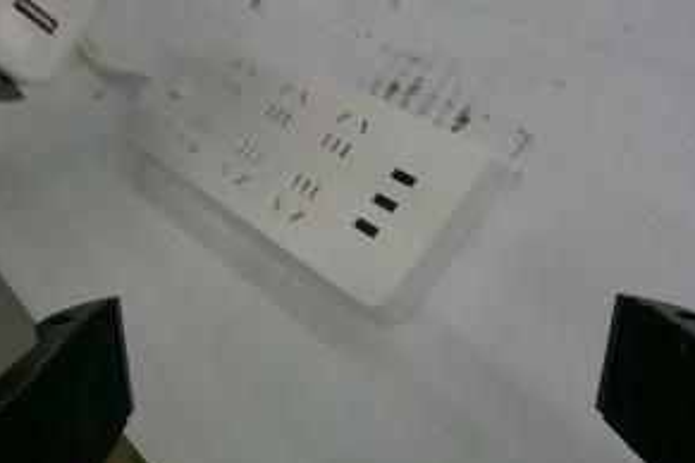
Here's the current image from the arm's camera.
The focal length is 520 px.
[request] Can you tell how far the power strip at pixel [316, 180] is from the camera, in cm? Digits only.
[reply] 25.0
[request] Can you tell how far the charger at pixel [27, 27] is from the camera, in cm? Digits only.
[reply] 15.7
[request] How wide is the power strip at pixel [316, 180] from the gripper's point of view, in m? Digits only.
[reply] 0.086
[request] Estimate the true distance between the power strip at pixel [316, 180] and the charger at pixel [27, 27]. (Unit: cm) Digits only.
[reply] 13.2
